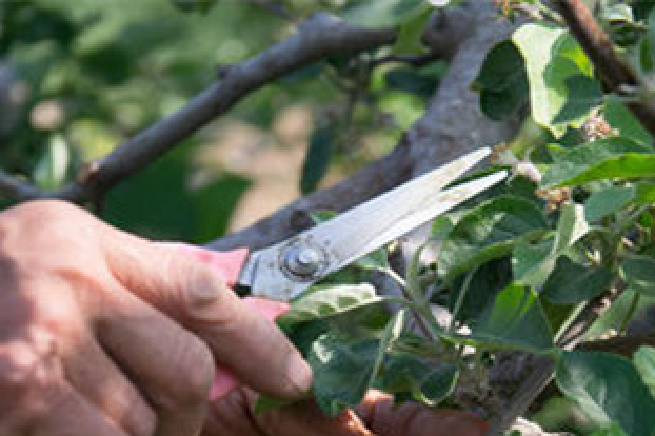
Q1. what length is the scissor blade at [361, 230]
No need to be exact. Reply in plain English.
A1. Around 0.08 m long.

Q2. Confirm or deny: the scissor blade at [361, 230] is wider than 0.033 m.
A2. no

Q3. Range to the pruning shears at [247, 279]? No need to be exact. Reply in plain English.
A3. I'd estimate 0.71 m.

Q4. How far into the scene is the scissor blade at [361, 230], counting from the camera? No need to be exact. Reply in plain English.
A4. Roughly 0.70 m from the viewpoint.

